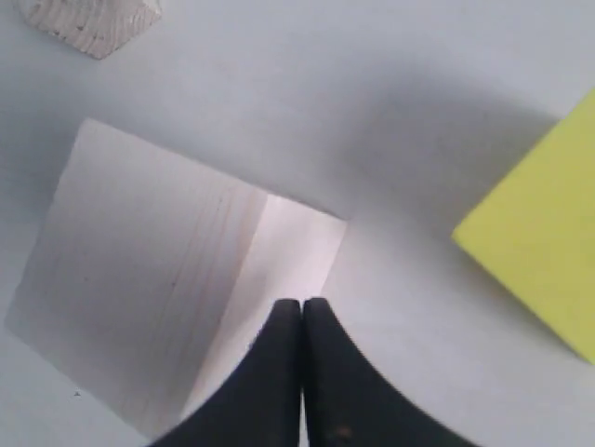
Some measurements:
<question>what correction lines the end effector up with the large pale wooden cube seen at (x=159, y=270)? horizontal and vertical
Answer in inches. Format: JSON Use signs: + is right and down.</question>
<answer>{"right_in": -1.7, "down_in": -0.3}</answer>
<question>How far back from the lens is the yellow cube seen at (x=544, y=252), in inches? Format: JSON</question>
<answer>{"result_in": 4.5}</answer>
<question>How far forward along the tool axis does the large pale wooden cube seen at (x=159, y=270) sit relative to the gripper's fingertips, in inches? Format: JSON</question>
<answer>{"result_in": 0.9}</answer>
<question>For alignment with the yellow cube seen at (x=544, y=252), would you move the gripper left or right? Format: JSON</question>
<answer>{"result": "right"}</answer>
